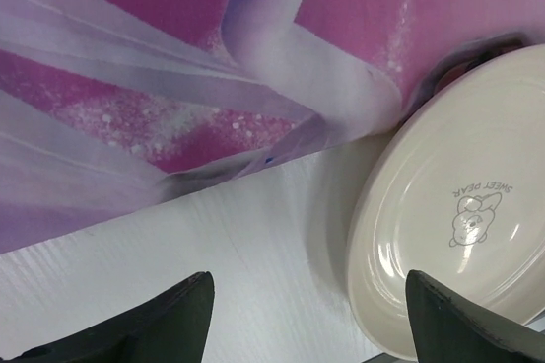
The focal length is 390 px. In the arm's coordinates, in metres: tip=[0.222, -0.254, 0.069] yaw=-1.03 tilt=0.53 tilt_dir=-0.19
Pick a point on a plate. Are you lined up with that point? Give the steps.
Plate: at (488, 196)
Going straight down, the gripper lands at: (269, 222)
Error right in the picture ≈ 0.142 m
Error up in the picture ≈ -0.008 m, ignoring height (the point only appears above the landing spot because of the viewpoint)
Picture right, in the arm's axes = (cos(yaw), sin(yaw)) = (cos(-1.03), sin(-1.03)) = (0.515, -0.857)
Picture up, in the arm's axes = (-sin(yaw), cos(yaw)) = (0.857, 0.515)
Move = error right × picture right + error up × picture up = 0.142 × (0.515, -0.857) + (-0.008) × (0.857, 0.515) = (0.066, -0.126) m
Target = tip + move = (0.222, -0.254) + (0.066, -0.126) = (0.288, -0.380) m
Distance to move = √(0.066² + (-0.126)²) = 0.142 m
Lined up (within 0.02 m)? 0.142 ≥ 0.02, so no
